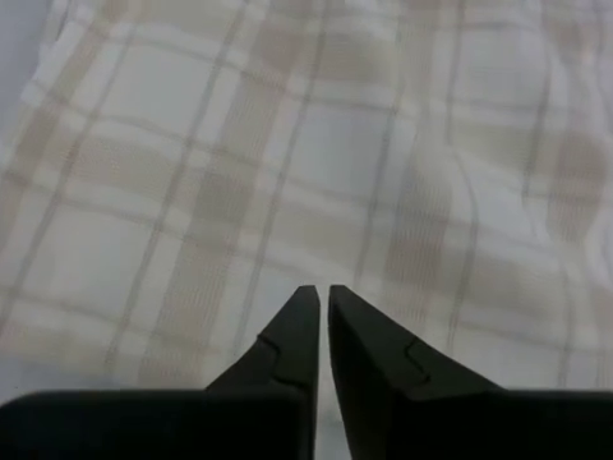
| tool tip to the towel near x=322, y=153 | 8.3 cm |
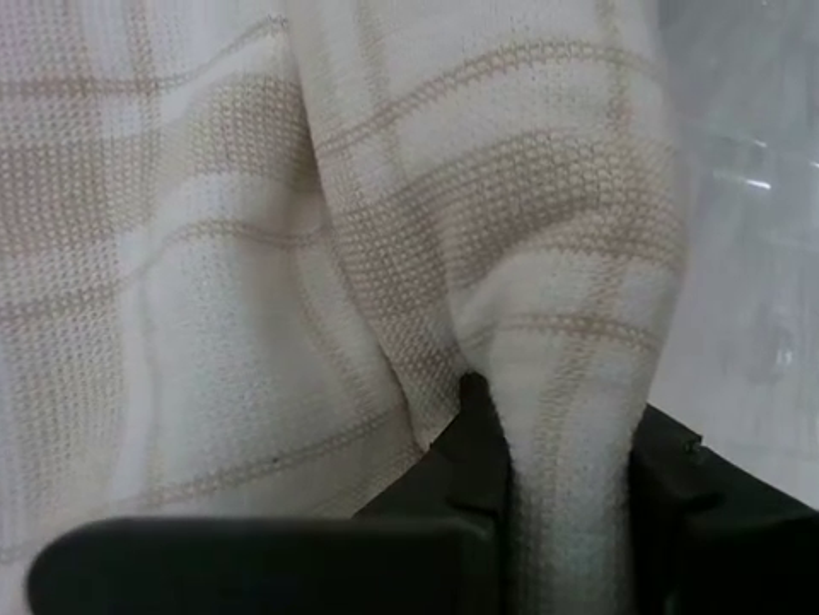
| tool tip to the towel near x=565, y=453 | 3.5 cm |
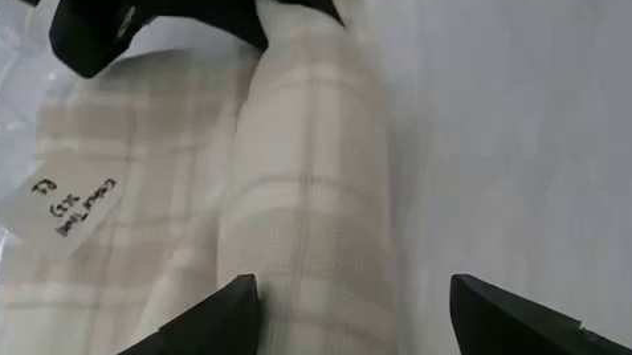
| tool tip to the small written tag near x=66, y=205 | 16.6 cm |
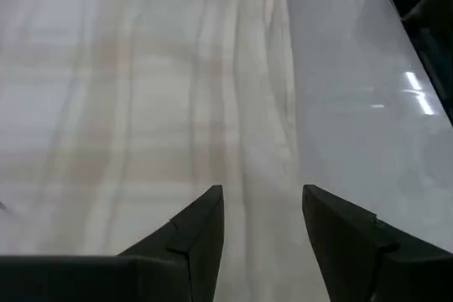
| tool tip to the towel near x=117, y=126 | 11.4 cm |
